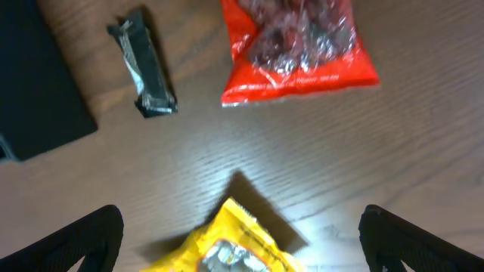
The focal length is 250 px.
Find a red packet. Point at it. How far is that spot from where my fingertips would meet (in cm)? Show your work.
Where the fingertips would meet: pixel (239, 224), depth: about 9.5 cm
Red packet: pixel (298, 49), depth: about 15.9 cm
Forward = object depth - fingertip depth = 15.9 - 9.5 = 6.4 cm
Right of the fingertips: about 3.8 cm
Down from the fingertips: about -9.0 cm
Distance = sqrt(forward^2 + right^2 + down^2) = sqrt(6.4^2 + 3.8^2 + (-9.0)^2) = 11.7 cm
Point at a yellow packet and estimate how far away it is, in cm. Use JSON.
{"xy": [226, 249], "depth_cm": 22.1}
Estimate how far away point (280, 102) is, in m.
0.206
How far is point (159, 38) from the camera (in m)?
0.203
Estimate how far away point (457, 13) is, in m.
0.172
